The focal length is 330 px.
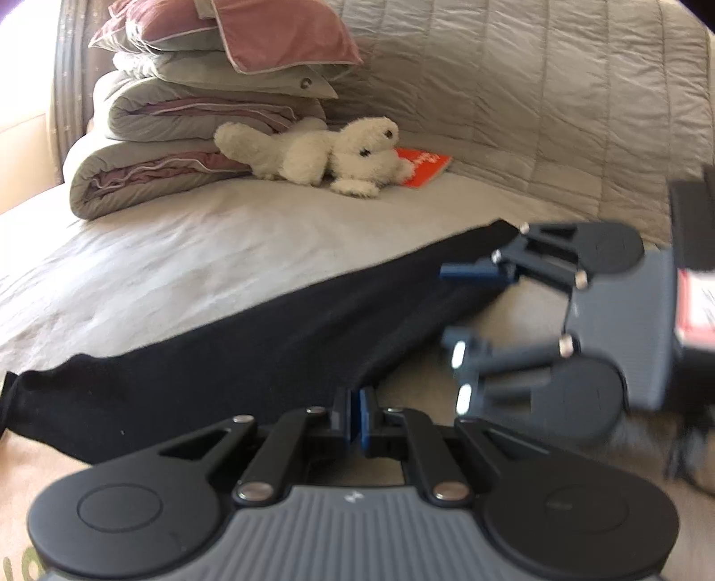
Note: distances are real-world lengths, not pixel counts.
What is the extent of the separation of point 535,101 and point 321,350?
0.656m

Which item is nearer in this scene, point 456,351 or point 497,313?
point 456,351

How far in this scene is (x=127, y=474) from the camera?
0.186ft

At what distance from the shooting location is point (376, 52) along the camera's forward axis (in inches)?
25.42

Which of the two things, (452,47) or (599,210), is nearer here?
(599,210)

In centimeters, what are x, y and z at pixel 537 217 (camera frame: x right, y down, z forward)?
(29.6, -15.7, 46.3)

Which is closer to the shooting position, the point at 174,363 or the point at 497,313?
the point at 174,363

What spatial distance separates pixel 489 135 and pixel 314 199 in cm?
42.3

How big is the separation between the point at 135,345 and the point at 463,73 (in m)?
0.763

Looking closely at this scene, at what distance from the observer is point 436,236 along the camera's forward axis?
0.376 metres

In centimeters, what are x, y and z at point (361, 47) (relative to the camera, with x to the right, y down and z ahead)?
(2.2, -69.8, 66.1)

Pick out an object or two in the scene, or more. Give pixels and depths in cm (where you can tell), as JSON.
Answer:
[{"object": "quilted headboard", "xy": [536, 112], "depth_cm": 50.2}, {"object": "orange booklet", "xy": [422, 168], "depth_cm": 57.9}, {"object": "beige printed cloth", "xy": [18, 492]}, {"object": "white plush toy", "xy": [331, 152], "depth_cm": 50.4}, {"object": "grey bed sheet", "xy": [179, 259], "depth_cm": 31.2}, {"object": "long black garment", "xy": [224, 358], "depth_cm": 20.8}]

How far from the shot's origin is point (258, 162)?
525 mm

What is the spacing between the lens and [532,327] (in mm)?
247

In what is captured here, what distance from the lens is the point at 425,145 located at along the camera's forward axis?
65.4 centimetres

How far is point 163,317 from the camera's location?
0.784 feet

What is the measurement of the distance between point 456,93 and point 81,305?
0.763 meters

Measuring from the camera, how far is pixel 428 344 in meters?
0.221
